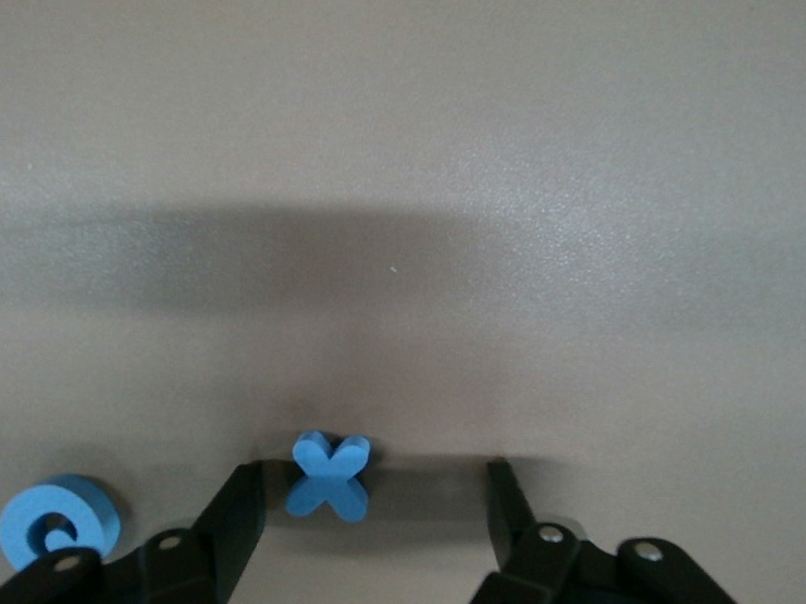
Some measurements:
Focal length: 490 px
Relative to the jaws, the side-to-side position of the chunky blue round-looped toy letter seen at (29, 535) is 0.104 m left.
